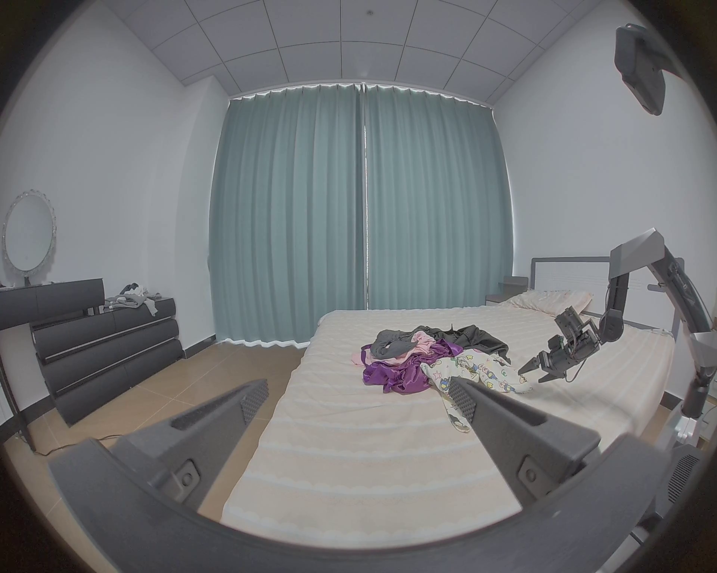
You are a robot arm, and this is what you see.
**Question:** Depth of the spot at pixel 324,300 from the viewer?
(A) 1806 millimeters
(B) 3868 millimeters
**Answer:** (A) 1806 millimeters

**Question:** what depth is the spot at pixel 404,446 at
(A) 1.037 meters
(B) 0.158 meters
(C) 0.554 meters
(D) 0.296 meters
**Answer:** (D) 0.296 meters

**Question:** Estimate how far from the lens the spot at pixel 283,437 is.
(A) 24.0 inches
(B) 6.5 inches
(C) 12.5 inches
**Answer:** (C) 12.5 inches

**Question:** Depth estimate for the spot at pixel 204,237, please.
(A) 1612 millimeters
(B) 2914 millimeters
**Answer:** (A) 1612 millimeters

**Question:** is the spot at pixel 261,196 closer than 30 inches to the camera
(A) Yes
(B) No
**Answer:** (B) No

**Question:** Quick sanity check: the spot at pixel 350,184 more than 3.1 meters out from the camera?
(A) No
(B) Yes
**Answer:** (A) No

